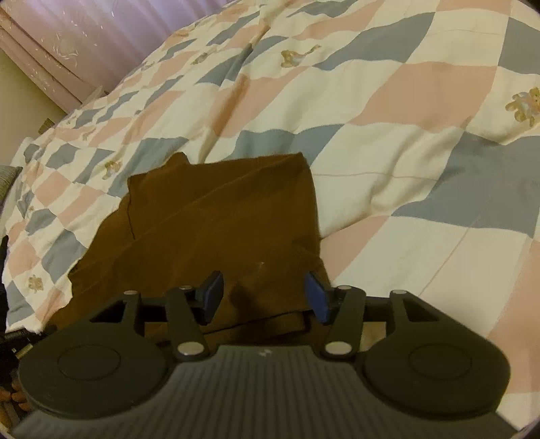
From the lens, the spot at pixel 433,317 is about 67 mm away.
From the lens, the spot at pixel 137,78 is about 680 mm away.
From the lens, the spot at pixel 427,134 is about 198 mm away.
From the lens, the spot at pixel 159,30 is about 1107 mm away.
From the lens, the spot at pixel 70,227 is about 420 mm away.
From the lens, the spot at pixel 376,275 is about 173 mm away.
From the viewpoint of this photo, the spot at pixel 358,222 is 202 mm away.
